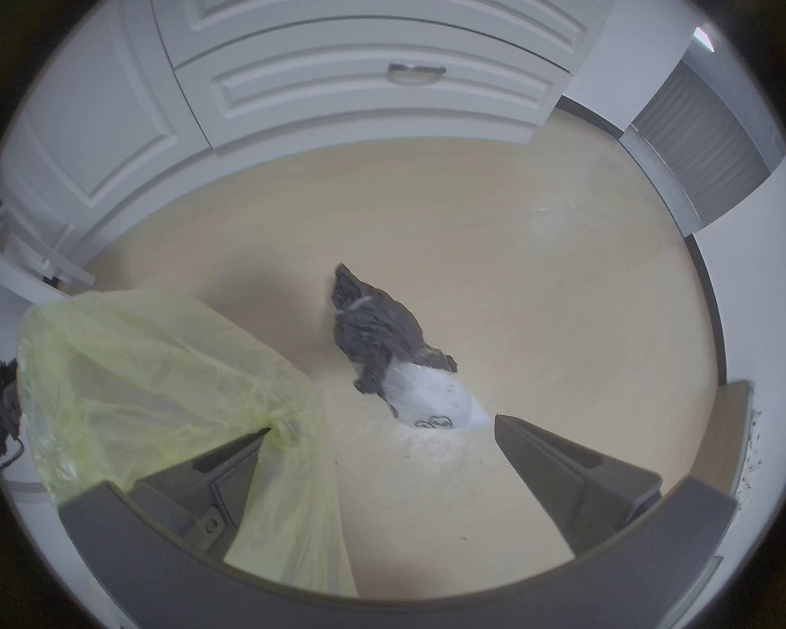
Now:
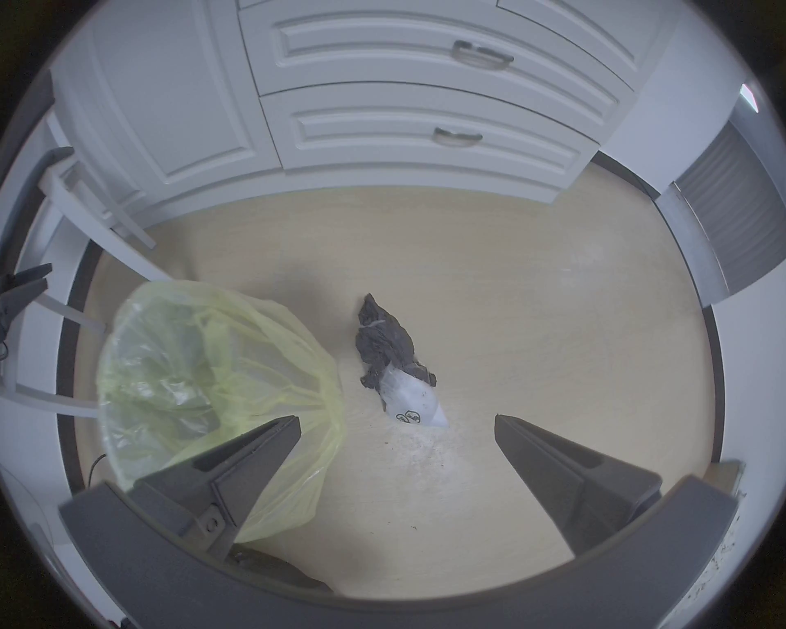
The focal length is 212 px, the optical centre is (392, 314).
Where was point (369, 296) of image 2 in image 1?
[341, 268]
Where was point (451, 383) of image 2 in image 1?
[472, 361]
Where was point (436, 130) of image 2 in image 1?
[390, 67]
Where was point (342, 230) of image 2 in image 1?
[294, 201]
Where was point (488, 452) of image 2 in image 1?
hidden
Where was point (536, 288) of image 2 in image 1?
[536, 231]
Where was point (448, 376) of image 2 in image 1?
[466, 353]
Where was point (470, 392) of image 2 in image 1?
[495, 367]
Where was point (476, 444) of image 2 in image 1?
hidden
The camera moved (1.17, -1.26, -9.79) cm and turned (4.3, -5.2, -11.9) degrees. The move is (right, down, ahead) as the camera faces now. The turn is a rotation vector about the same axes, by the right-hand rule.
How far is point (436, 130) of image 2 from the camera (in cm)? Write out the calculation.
Match in image 1: (390, 67)
Lens distortion: too large to triangulate
Estimated depth ≈ 35.8 cm
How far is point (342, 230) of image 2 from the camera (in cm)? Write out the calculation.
Match in image 1: (294, 201)
Lens distortion: too large to triangulate
Estimated depth ≈ 45.8 cm
